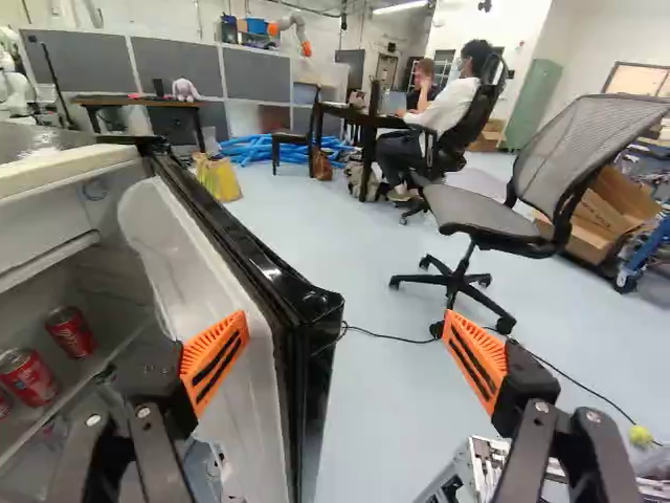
Calculate the distance from the point at (340, 180) to the point at (171, 406). [inches] Number only. 122.5
Which is more close to camera, the point at (377, 41) or the point at (340, 180)? point at (340, 180)
Of the two, the point at (418, 481) and the point at (171, 406), which is closest to the camera? point at (171, 406)
Quick one: depth of the point at (601, 405), in inches? Number only. 39.4
From this vantage point, how far off is the point at (554, 139), in inches? Number only. 42.6
How much distance lies between the point at (352, 225) and the point at (418, 481), point to point, in inches? Number only. 65.5
Camera-to-point at (352, 225) range, in inches? Number only. 82.0
Taking depth into account, what's the distance between the point at (554, 139) and the point at (377, 41), in inches? Number only. 304.7
